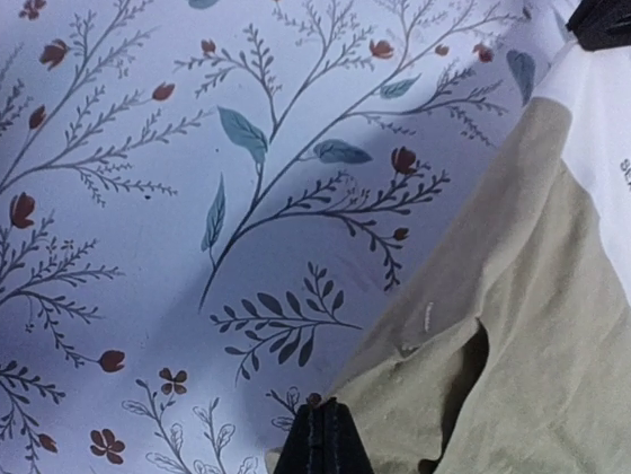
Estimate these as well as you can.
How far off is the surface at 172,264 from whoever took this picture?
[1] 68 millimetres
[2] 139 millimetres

2

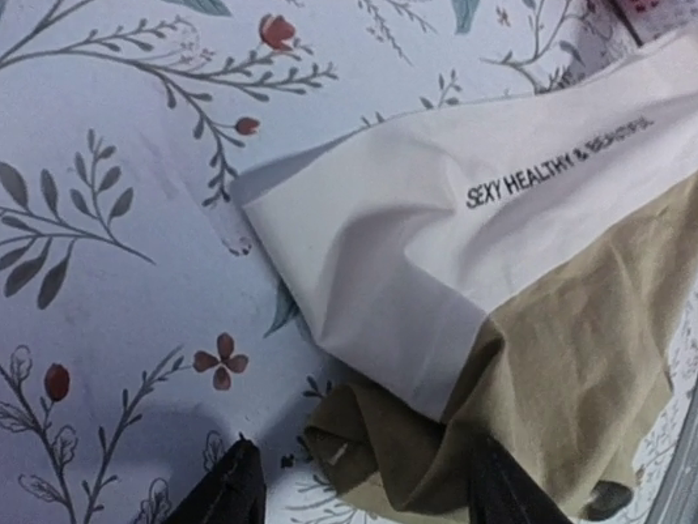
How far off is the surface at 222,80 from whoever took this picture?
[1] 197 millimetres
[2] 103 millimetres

2

